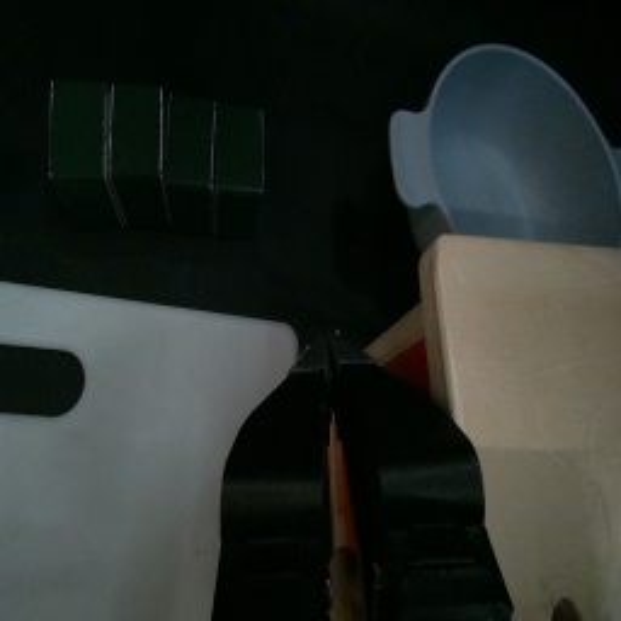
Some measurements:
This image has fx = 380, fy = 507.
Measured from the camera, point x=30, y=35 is 233 millimeters away.
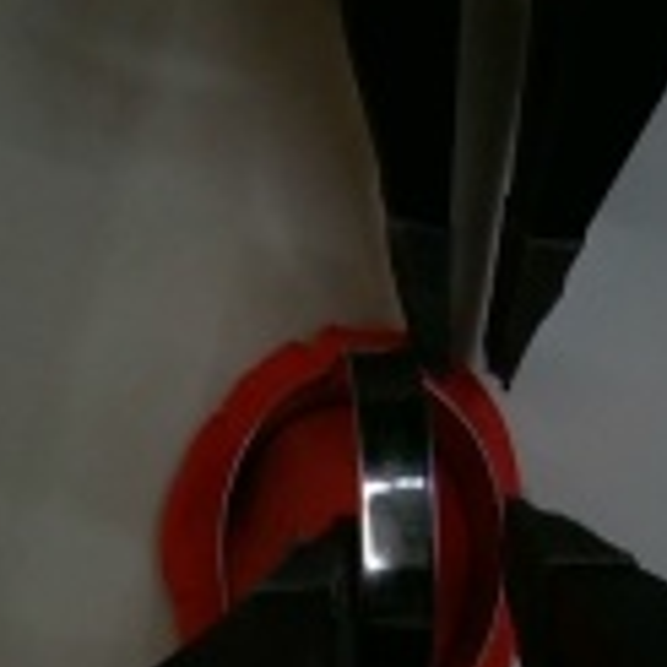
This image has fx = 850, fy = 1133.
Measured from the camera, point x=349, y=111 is 228 millimeters away.
